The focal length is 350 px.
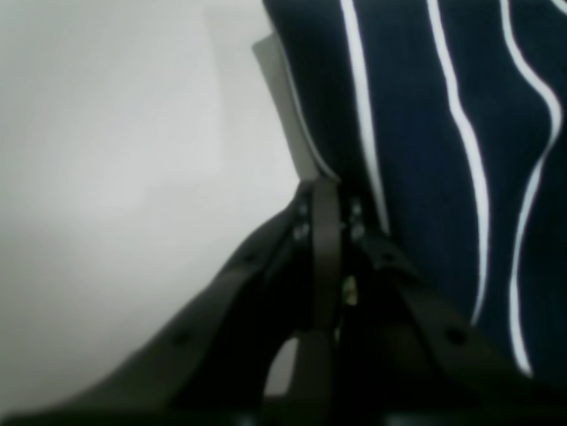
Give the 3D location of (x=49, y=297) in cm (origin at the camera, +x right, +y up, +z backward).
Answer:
(-6.8, -2.5, -11.0)

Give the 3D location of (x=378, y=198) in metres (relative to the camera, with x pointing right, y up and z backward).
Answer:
(0.031, 0.005, -0.110)

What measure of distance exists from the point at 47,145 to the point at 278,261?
0.081 metres

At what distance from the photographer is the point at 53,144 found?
0.375ft

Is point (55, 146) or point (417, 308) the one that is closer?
point (417, 308)

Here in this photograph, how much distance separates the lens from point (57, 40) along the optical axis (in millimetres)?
118

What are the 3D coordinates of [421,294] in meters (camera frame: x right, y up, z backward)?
(0.030, -0.017, -0.072)

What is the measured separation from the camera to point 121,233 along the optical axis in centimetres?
11.3

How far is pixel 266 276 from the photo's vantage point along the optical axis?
0.081m

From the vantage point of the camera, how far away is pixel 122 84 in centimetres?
11.8

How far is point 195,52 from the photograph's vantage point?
0.120 meters

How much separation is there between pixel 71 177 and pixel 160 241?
32 millimetres

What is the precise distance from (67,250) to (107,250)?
0.011m

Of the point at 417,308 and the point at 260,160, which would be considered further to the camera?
the point at 260,160

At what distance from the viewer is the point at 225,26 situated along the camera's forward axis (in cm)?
12.1

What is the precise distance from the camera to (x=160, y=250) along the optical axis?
113 mm

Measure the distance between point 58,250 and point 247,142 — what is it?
65mm

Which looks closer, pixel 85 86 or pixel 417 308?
pixel 417 308

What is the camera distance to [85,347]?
0.109m

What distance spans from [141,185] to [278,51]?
62 millimetres

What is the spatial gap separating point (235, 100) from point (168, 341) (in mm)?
82
